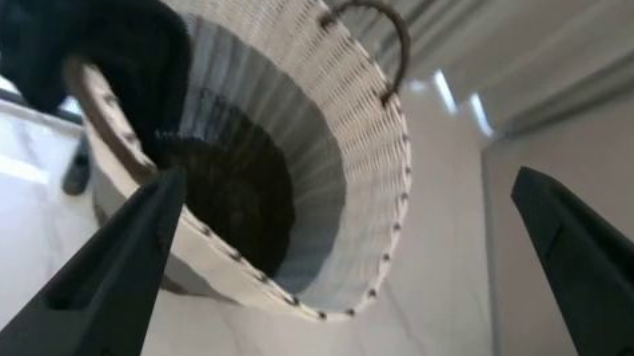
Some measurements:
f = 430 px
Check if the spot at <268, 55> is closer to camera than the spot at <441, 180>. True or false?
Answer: True
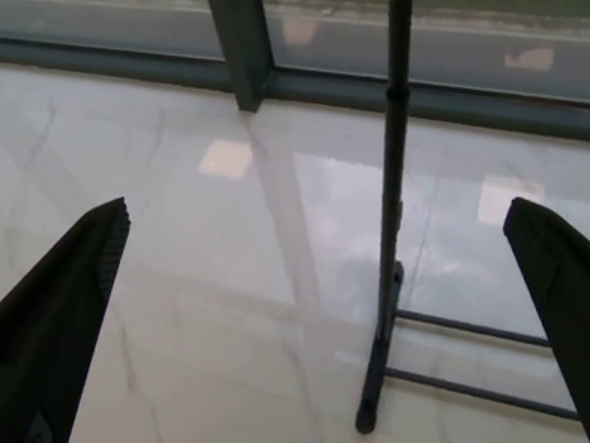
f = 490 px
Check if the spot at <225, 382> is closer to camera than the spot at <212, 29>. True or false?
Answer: True
